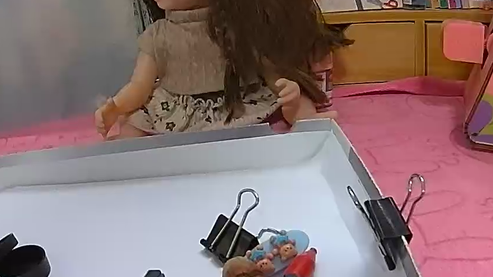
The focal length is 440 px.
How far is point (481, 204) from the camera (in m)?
0.250
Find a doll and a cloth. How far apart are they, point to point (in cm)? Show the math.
Doll: pixel (234, 38), depth ≈ 36.8 cm
Cloth: pixel (167, 112), depth ≈ 42.5 cm
Gap across the image ≈ 8.6 cm
Depth gap = 42.5 − 36.8 = 5.7 cm
Straight-line distance = √(gap across the image² + depth gap²) = √(8.6² + 5.7²) = 10.3 cm
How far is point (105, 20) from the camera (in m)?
0.470
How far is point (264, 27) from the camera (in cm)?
34.9
